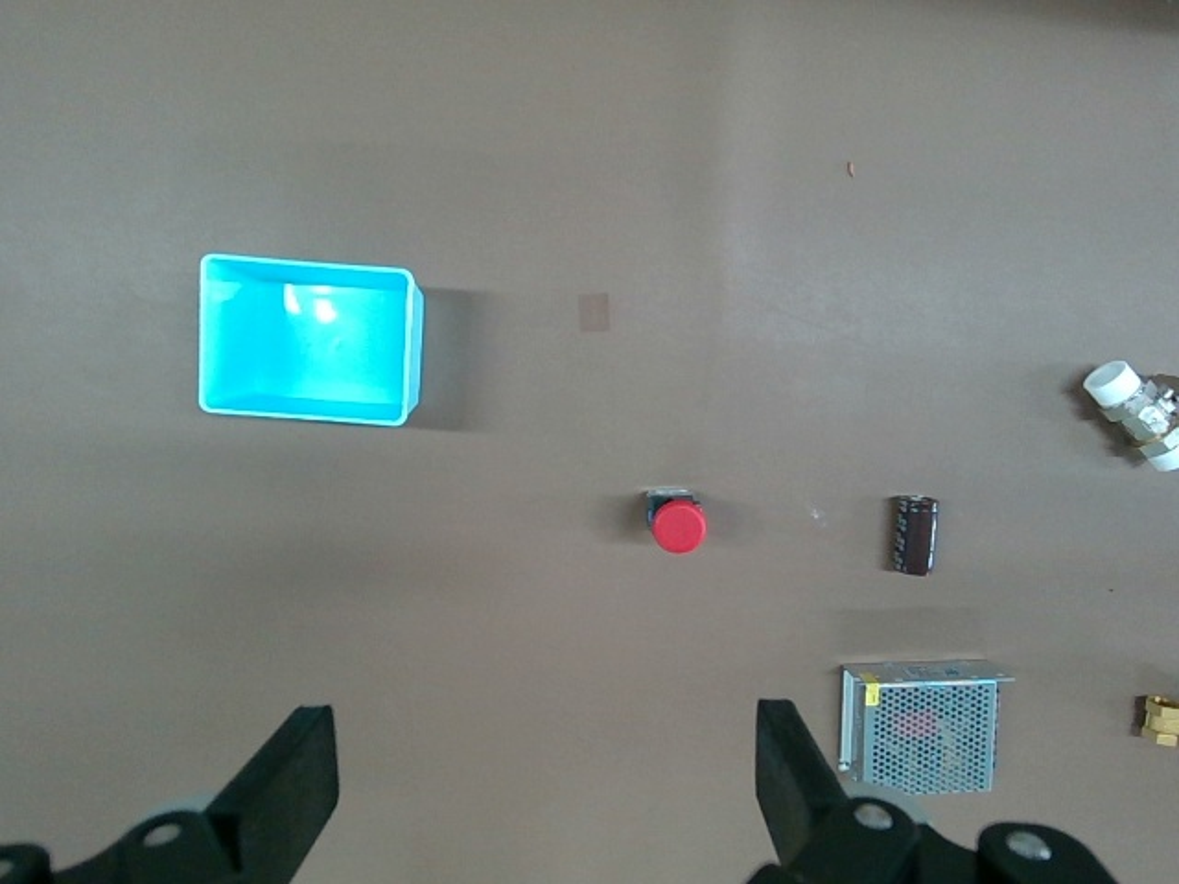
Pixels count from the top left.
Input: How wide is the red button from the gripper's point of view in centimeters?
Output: About 3.8 centimeters.
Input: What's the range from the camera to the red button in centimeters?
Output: About 51.1 centimeters.
